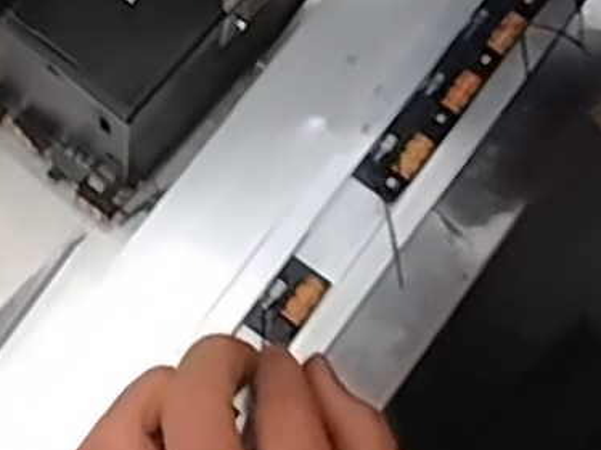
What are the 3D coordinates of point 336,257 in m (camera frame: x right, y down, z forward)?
(0.012, 0.012, 0.364)

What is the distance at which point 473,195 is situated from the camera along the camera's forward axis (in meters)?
0.401

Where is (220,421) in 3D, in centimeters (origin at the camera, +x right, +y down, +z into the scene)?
(-2.3, 5.7, 29.4)

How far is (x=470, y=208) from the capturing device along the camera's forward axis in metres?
0.400

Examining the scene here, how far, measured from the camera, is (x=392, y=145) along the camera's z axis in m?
0.360

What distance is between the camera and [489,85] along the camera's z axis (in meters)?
0.378

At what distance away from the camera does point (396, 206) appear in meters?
0.363

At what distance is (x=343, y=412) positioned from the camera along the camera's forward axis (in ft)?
1.056

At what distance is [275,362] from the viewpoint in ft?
1.087

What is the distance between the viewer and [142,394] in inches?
11.92

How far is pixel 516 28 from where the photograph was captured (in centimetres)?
37.7

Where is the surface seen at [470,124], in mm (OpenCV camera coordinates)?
(58, -35, 372)
